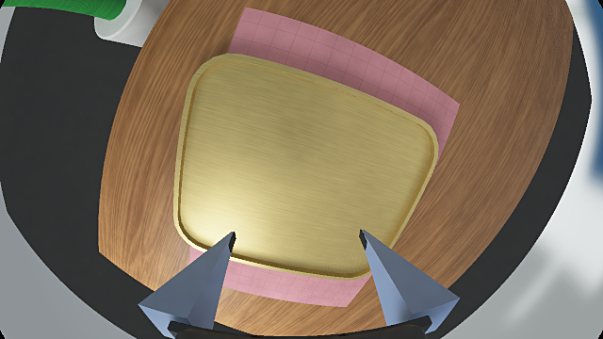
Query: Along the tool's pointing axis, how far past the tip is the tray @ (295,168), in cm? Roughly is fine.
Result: Close to 9 centimeters.
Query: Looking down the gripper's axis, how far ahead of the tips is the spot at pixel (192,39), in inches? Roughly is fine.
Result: Close to 3 inches.
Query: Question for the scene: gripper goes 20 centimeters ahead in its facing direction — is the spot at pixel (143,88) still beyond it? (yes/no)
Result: No.
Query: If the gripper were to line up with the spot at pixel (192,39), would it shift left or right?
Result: Going by the photo, left.
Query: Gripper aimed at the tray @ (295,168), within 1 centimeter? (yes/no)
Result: No.
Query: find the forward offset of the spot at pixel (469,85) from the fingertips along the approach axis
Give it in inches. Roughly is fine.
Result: About 4 inches.
